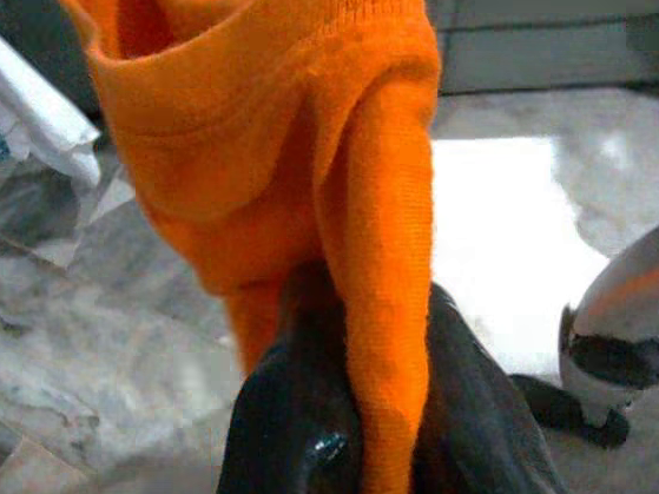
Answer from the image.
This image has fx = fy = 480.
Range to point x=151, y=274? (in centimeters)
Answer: Maybe 97.3cm.
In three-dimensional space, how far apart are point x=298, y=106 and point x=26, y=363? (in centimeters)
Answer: Around 104.5cm, point to point.
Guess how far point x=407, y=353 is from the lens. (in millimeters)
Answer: The depth is 56mm.
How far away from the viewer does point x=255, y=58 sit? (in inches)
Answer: About 2.6in.
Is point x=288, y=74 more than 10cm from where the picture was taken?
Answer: No
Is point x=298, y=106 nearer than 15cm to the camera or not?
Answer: Yes
